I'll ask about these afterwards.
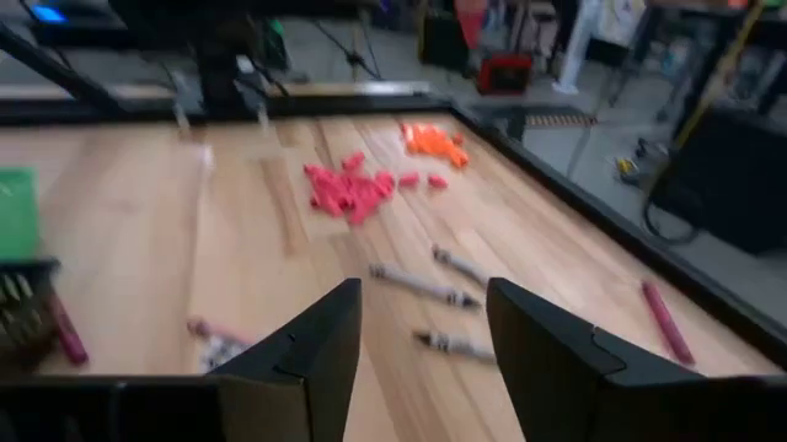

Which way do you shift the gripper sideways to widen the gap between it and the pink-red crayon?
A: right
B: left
B
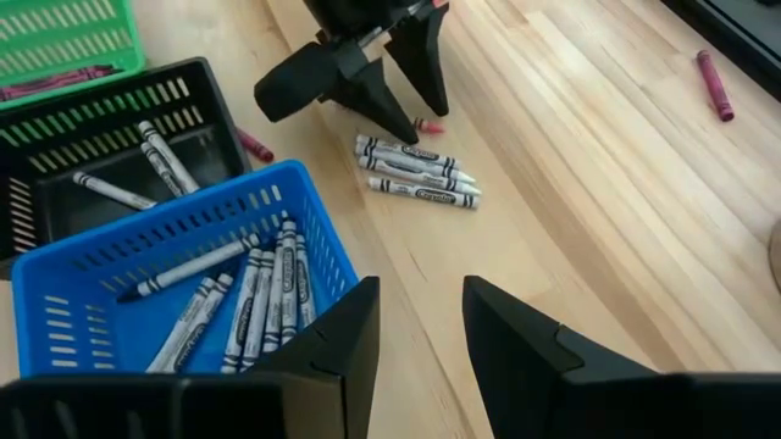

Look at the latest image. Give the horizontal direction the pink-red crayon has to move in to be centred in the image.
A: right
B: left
B
